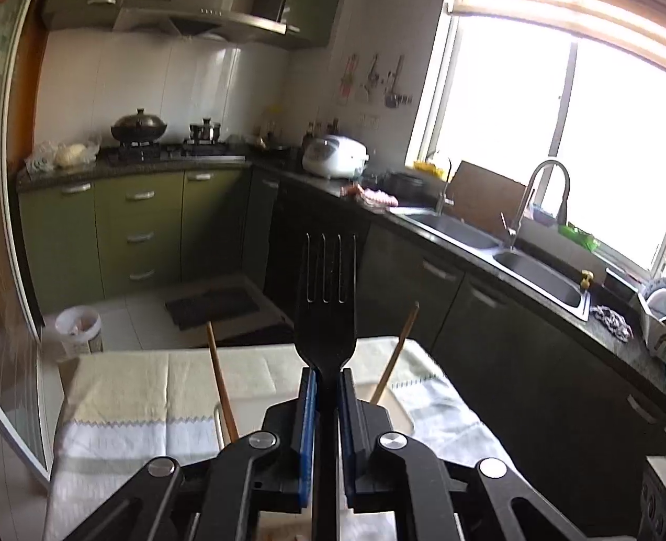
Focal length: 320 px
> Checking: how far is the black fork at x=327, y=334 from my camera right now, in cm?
12.7 centimeters
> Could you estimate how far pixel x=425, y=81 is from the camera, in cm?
145.5 centimeters
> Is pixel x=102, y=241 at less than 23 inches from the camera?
nope
